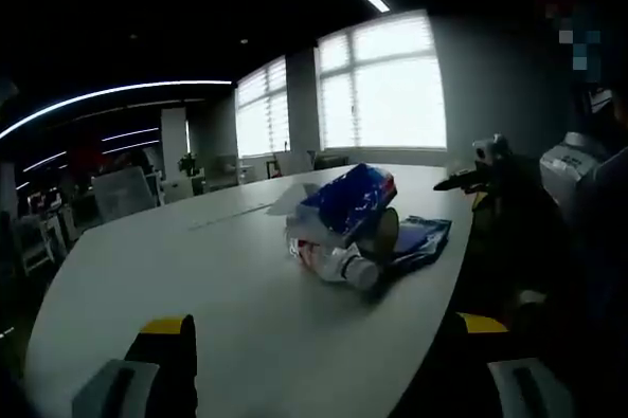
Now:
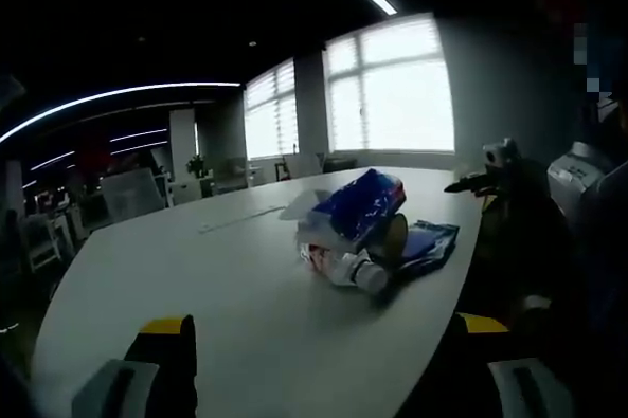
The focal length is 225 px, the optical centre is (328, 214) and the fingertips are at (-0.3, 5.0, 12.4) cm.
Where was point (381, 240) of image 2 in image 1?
[372, 235]
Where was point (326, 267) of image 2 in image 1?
[316, 262]
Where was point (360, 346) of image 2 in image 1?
[352, 343]
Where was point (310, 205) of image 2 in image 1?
[299, 199]
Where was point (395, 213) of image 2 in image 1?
[386, 207]
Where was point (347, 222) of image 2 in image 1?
[336, 216]
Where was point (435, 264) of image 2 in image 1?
[427, 259]
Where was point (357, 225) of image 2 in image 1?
[346, 219]
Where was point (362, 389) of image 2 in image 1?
[355, 388]
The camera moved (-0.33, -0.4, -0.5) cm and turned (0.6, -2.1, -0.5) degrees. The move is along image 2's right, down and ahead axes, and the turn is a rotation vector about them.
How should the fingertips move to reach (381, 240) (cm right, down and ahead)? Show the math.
Same point in image 1: (372, 235)
Lens distortion: small
With the camera's turn undone = (372, 235) rotated by (-0.6, 2.1, 0.5) degrees = (380, 238)
Disparity in y = 238 - 240 = -2 px, too small to triangulate
Depth: about 28.4 cm
Right of the camera: about 6.8 cm
Down from the camera: about 3.4 cm
From the fingertips = (right, down, depth) - fingertips = (6.8, 3.4, 28.4) - (-0.3, 5.0, 12.4) = (7.1, -1.6, 16.0) cm
Between the fingers? no
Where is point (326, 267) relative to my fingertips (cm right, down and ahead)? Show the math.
Same point in image 1: (316, 262)
Lens distortion: small
With the camera's turn undone = (316, 262) rotated by (-0.6, 2.1, 0.5) degrees = (324, 264)
Disparity in y = 264 - 267 = -3 px, too small to triangulate
Depth: about 28.7 cm
Right of the camera = (x - centre x) * depth / focal length = (326 - 328) * 28.7 / 225 = -0.3 cm
Down from the camera = (y - centre y) * depth / focal length = (267 - 214) * 28.7 / 225 = 6.8 cm
From the fingertips = (right, down, depth) - fingertips = (-0.3, 6.8, 28.7) - (-0.3, 5.0, 12.4) = (0.0, 1.8, 16.3) cm
Between the fingers? no
